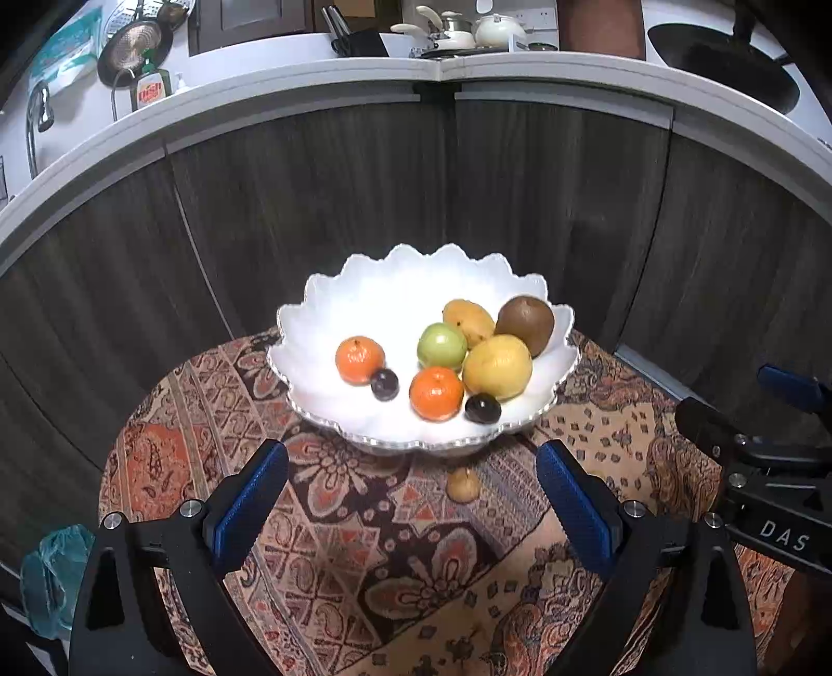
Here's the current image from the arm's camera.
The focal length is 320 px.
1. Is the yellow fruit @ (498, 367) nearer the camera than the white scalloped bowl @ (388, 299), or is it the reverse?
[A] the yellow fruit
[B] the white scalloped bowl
A
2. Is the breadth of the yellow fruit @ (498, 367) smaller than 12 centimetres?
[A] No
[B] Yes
B
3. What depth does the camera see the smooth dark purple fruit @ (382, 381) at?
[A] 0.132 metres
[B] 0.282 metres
B
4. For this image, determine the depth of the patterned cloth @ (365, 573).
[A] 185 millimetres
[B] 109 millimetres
A
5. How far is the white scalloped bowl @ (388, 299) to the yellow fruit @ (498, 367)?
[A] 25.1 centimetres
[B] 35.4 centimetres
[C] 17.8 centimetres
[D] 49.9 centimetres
C
